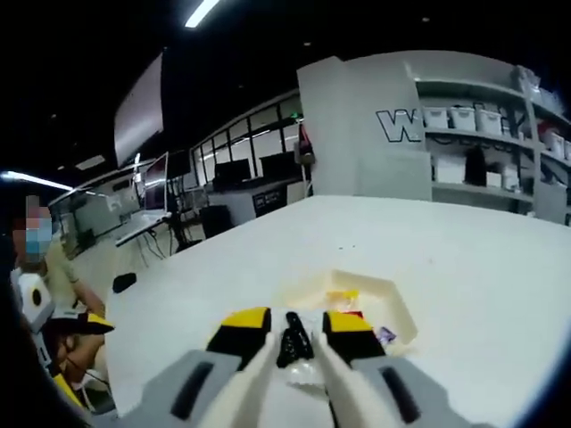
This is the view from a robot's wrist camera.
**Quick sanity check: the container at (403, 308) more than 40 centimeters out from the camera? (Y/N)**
N

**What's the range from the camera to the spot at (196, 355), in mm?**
About 49 millimeters

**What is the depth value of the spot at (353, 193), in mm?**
About 2418 millimeters

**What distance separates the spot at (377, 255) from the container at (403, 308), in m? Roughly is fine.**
About 0.21 meters

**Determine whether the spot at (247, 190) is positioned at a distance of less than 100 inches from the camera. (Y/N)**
Y

